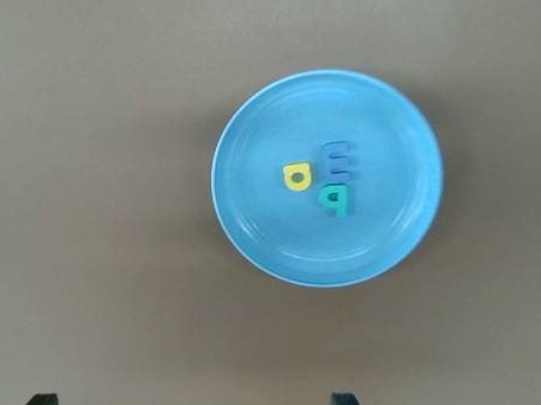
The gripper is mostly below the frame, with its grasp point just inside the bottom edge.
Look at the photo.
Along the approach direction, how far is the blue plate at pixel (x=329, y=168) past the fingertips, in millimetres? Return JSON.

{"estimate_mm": 252}

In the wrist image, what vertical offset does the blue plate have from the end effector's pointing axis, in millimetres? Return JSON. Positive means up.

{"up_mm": 95}

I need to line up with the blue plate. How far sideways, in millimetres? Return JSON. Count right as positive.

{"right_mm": 101}

